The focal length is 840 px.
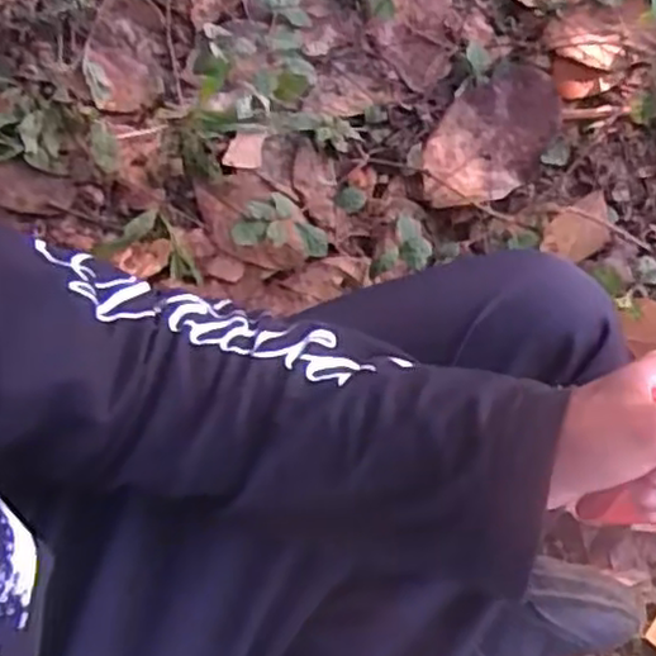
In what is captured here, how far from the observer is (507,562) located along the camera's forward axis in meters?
0.418

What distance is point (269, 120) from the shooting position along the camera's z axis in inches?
29.47

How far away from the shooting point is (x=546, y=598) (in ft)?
1.741

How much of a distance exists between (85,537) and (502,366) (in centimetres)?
23.0

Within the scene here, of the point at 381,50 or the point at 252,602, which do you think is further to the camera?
the point at 381,50

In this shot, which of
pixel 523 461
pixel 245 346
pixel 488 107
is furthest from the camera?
pixel 488 107

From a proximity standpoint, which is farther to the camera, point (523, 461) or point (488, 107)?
point (488, 107)

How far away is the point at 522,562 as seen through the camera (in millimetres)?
414

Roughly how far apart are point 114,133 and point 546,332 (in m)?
0.494

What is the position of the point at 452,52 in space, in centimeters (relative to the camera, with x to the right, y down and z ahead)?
(11.6, -25.7, 75.0)

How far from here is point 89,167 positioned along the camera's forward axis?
77.0cm

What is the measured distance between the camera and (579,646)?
0.535 meters

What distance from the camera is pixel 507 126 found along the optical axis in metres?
0.717

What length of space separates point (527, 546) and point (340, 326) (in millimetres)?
148

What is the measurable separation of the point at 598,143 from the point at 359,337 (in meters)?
0.378

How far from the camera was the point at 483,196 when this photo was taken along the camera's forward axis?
699 millimetres

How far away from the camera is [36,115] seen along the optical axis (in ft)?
2.549

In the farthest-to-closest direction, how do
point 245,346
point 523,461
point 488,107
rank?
point 488,107, point 245,346, point 523,461

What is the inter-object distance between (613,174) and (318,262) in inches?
10.60

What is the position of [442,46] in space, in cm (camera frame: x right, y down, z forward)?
(10.7, -26.3, 75.3)

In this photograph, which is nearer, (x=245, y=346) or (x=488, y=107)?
(x=245, y=346)

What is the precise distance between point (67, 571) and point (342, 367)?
0.175m

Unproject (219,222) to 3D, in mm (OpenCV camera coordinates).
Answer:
(-87, -92, 729)
